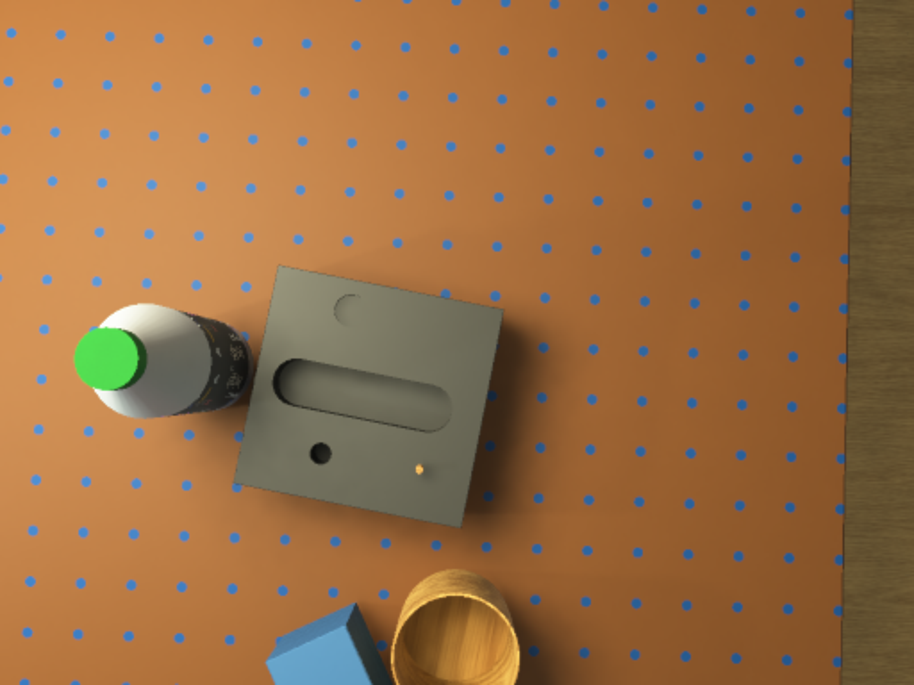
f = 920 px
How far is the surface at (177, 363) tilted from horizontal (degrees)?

64

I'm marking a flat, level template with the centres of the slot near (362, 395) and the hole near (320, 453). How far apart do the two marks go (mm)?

42

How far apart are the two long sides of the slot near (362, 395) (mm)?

29

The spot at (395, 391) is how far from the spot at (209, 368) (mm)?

119

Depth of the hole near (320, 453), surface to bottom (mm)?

22

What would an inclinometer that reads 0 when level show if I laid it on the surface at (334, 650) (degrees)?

0

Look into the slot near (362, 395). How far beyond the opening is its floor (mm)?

20

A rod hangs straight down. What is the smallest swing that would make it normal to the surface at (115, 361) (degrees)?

0

